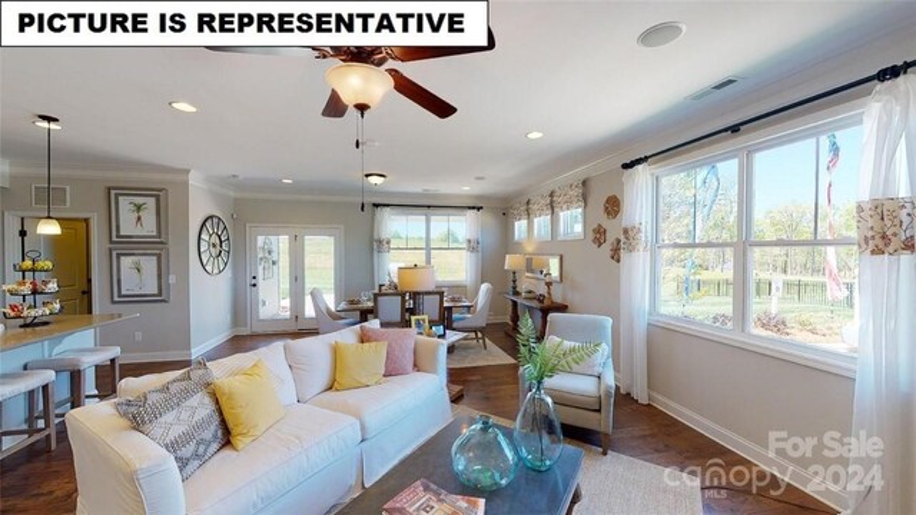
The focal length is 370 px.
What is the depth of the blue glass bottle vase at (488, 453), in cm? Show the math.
Endpoints: (463, 431), (509, 483)
Actual size ≈ 29.7 cm
Size in pixels = √((509 − 463)² + (483 − 431)²) = 69 px
Depth = focal length × actual size ÷ size in pixels = 370 × 29.7 ÷ 69 = 159.3 cm
